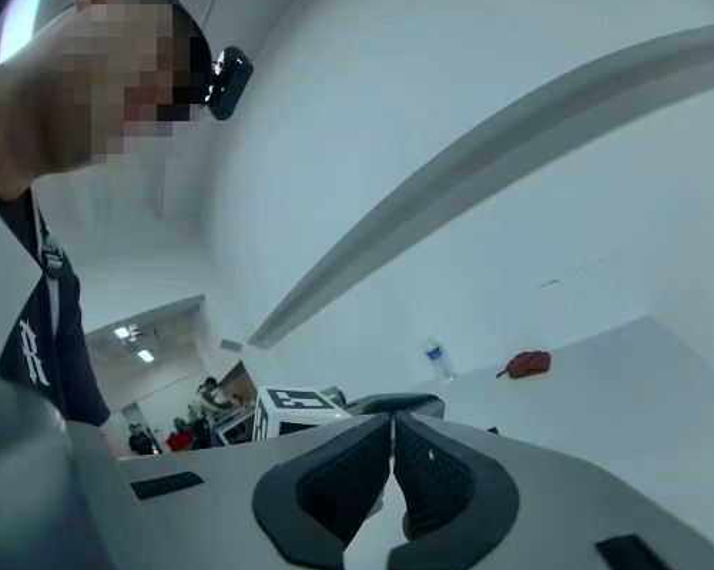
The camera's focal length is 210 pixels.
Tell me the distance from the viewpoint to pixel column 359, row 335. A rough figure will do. 102 cm.
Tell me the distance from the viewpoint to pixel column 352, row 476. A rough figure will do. 7 cm.
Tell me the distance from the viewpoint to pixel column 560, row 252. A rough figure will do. 45 cm.
